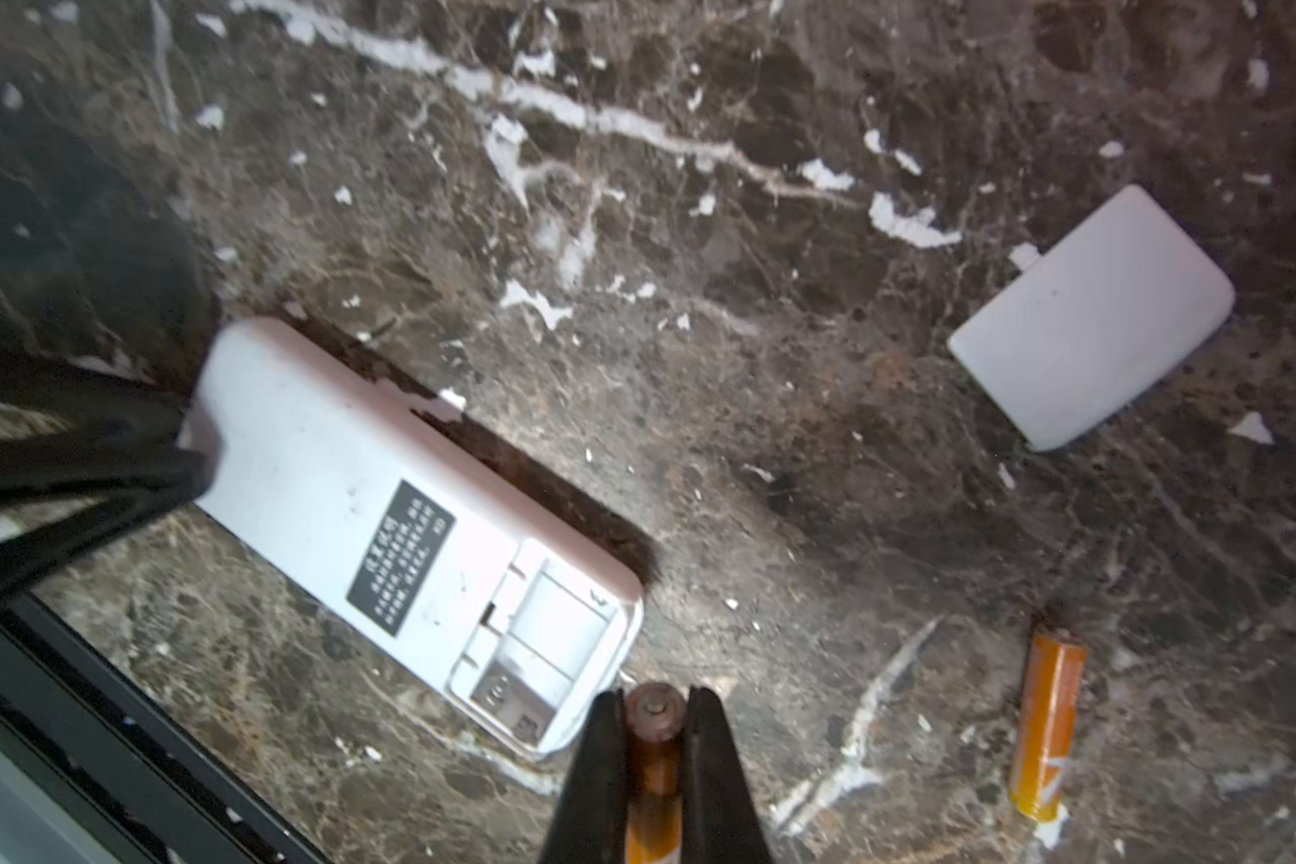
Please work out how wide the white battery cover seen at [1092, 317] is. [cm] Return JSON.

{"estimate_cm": 3.5}

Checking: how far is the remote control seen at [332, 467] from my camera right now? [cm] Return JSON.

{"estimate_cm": 14.8}

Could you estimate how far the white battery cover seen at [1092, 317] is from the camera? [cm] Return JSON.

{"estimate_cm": 12.5}

